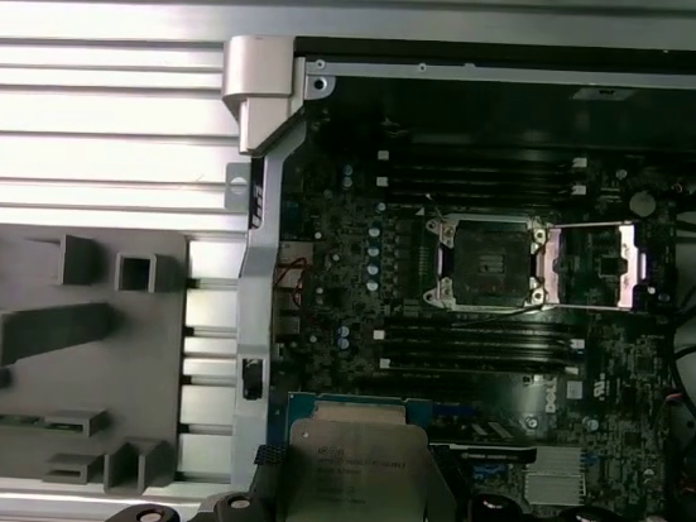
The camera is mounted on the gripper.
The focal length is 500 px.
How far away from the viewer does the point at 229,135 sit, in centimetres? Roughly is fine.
41
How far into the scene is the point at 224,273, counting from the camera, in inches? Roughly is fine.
16
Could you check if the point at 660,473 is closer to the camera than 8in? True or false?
false
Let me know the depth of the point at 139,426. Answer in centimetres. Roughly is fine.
40
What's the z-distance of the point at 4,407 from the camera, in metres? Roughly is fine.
0.39
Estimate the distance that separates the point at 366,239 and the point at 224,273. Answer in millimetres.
121
